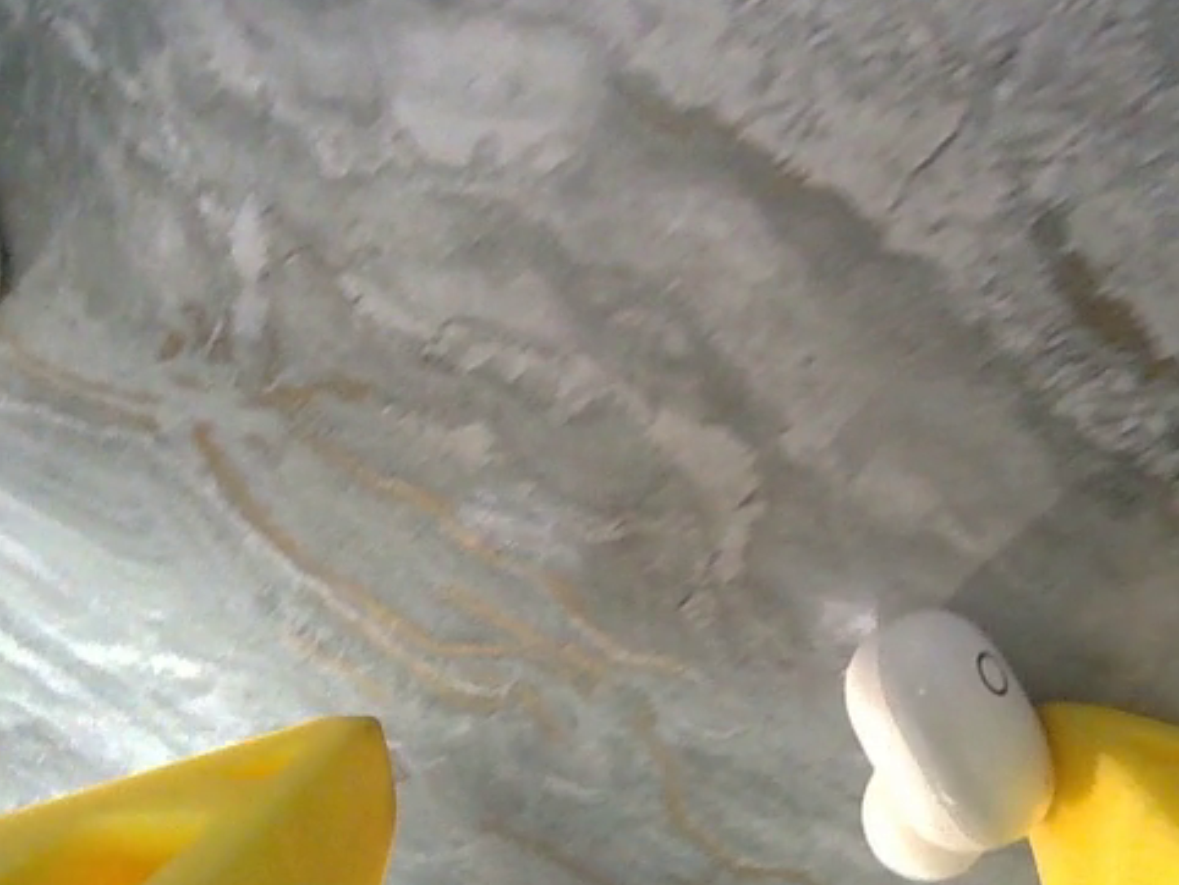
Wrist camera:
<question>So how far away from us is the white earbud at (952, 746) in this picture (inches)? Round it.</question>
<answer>Roughly 3 inches</answer>
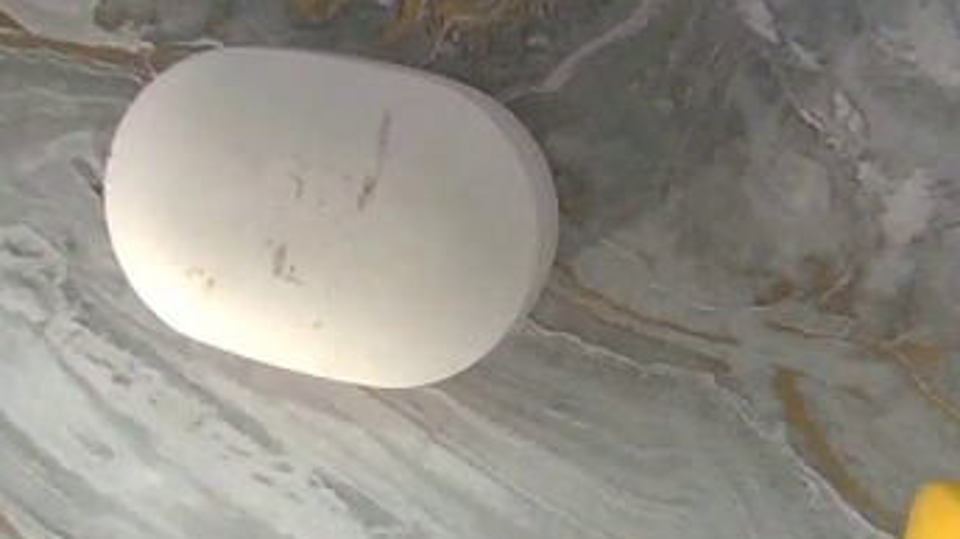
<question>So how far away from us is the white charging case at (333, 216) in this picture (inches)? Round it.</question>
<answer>Roughly 6 inches</answer>
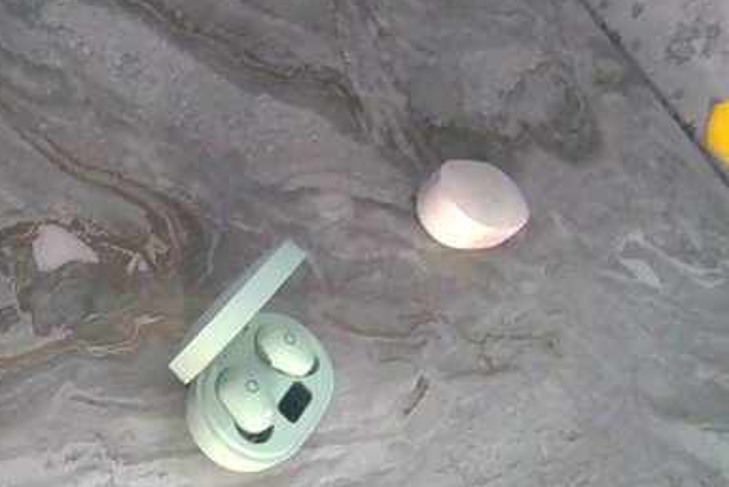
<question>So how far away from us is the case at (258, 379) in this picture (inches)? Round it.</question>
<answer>Roughly 9 inches</answer>
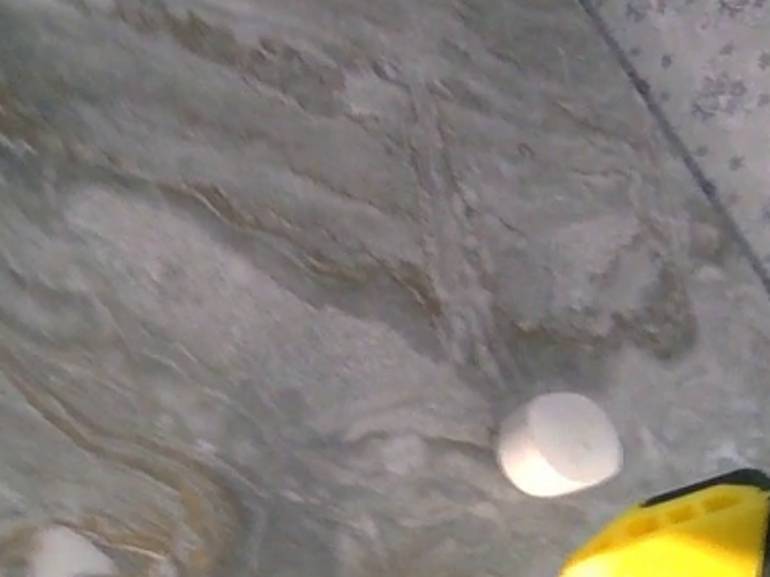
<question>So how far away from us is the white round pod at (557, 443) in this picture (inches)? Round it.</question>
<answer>Roughly 13 inches</answer>
